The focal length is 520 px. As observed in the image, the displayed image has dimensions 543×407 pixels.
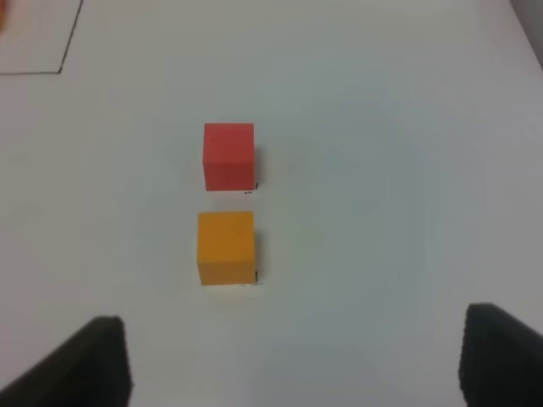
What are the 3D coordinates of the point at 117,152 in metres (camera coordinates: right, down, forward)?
(-0.138, -0.046, 0.461)

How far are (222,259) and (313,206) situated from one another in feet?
0.355

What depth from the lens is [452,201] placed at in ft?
1.451

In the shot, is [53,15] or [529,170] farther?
[53,15]

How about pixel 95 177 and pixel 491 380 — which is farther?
pixel 95 177

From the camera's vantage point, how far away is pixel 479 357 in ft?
0.360

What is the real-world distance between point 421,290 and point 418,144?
0.489 feet

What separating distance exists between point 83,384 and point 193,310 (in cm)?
28.6

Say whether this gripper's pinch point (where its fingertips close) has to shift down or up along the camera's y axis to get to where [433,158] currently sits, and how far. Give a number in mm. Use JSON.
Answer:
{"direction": "up", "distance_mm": 71}

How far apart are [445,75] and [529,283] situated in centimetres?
23.7

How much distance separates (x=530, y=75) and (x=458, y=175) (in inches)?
6.54

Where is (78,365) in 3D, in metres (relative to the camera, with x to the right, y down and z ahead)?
(-0.035, 0.029, 0.094)

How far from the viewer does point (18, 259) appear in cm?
39.6

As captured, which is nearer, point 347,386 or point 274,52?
point 347,386

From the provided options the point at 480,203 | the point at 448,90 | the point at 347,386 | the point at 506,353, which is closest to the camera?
the point at 506,353

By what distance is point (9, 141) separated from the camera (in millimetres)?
463

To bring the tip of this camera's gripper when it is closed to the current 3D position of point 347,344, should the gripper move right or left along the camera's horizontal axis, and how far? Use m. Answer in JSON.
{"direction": "right", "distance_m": 0.050}

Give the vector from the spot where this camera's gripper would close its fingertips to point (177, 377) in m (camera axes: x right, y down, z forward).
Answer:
(-0.066, 0.086, 0.229)

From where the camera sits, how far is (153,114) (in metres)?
0.490

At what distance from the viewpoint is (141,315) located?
37.4 cm

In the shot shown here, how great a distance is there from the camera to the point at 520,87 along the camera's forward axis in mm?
526

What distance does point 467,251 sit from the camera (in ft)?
1.358

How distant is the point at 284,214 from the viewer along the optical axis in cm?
42.9

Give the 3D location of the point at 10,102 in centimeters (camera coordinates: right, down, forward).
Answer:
(-24.7, -9.6, 49.1)

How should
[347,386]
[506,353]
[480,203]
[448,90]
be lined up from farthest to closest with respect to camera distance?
1. [448,90]
2. [480,203]
3. [347,386]
4. [506,353]

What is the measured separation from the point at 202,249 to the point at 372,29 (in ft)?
1.141

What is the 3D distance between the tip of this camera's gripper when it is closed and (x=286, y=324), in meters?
0.259
